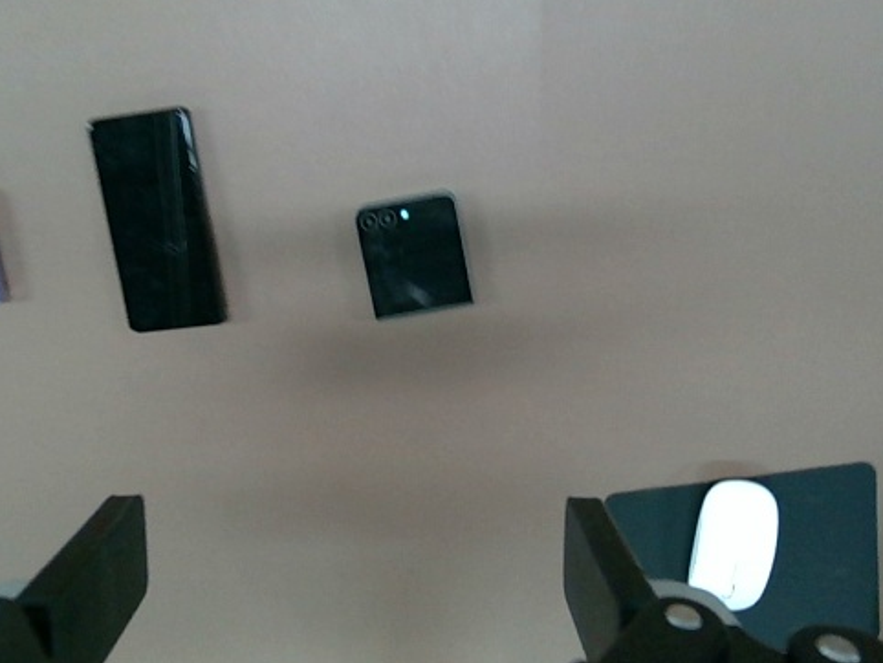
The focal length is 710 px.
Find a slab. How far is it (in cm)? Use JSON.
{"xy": [160, 220], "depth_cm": 50.5}
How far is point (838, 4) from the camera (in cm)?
46.1
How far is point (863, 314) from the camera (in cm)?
50.8
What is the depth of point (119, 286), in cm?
52.6
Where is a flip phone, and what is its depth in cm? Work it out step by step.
Location: (414, 259)
Edge pixels: (403, 201), (423, 312)
Size in pixels = √((423 - 403)² + (312 - 201)²) = 113 px
Physical size ≈ 8.3 cm
Distance = focal length · physical size / size in pixels = 710 · 8.3 / 113 = 52.2 cm
